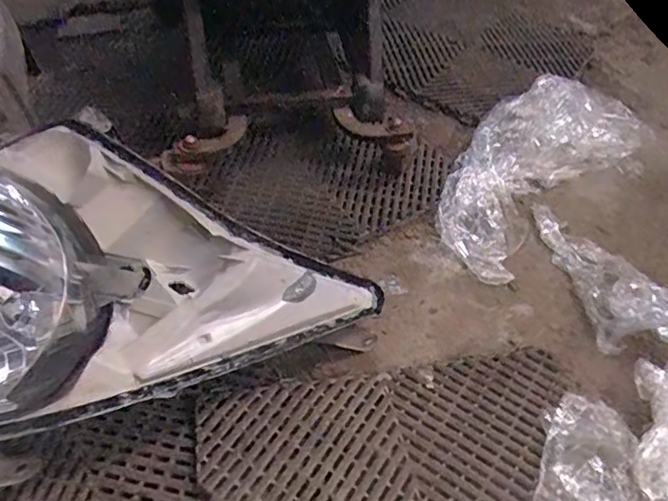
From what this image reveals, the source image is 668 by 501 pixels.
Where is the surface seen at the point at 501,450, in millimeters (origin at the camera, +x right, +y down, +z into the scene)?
(167, 200, 542)

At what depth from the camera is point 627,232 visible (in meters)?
0.75

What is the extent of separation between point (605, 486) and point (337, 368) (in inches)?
11.13

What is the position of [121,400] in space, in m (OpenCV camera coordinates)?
(-0.176, 0.124, 0.448)

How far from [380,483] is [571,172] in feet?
1.79

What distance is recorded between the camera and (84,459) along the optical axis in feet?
1.71

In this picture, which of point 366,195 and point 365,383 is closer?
point 365,383

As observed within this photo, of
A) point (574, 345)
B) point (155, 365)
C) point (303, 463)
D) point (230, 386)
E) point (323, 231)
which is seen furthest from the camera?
point (323, 231)

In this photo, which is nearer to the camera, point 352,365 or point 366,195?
point 352,365

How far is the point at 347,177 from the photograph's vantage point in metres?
0.78

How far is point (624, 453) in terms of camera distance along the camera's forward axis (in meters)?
0.53

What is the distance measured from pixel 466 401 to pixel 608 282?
0.25 metres

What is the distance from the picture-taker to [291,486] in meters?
0.50

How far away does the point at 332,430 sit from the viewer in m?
0.54

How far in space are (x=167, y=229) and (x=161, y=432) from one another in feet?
0.69

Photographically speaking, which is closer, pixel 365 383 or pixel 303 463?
pixel 303 463

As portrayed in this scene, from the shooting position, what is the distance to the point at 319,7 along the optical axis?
0.70 m

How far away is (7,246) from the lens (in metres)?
0.54

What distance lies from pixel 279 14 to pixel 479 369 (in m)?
0.51

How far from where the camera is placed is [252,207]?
714mm

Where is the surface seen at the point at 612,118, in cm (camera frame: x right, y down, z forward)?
(43.3, -20.5, 84.2)

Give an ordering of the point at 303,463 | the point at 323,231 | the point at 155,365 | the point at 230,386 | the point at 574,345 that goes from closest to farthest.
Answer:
the point at 155,365
the point at 303,463
the point at 230,386
the point at 574,345
the point at 323,231

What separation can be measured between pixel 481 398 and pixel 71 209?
1.464 feet
